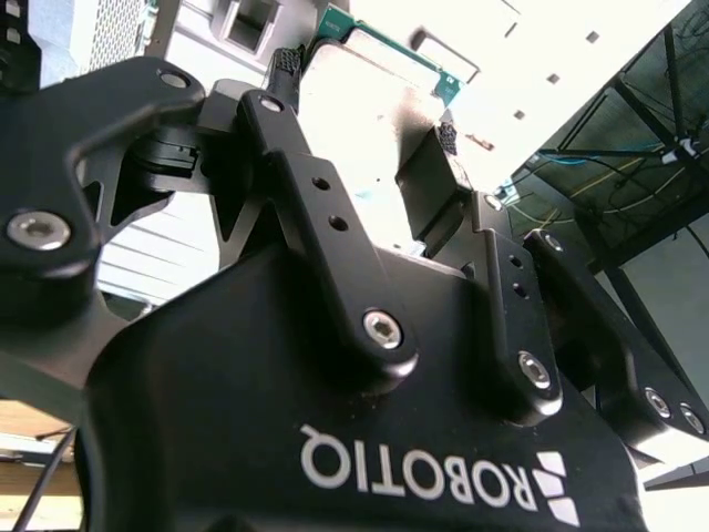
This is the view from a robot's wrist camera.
Measured from the camera, the surface at (691, 275) is 1147 millimeters away.
Of the surface at (191, 204) and the surface at (37, 120), the camera is farther from the surface at (191, 204).
The surface at (243, 37) has a depth from the camera of 309 millimeters.
distance from the surface at (243, 37) to the surface at (37, 120) is roughly 270 millimeters
The surface at (84, 249) is at a depth of 63 millimeters.
The surface at (676, 326) sits 1208 millimeters from the camera.
Along the camera's viewing axis, the surface at (342, 348) is 67 millimeters out.
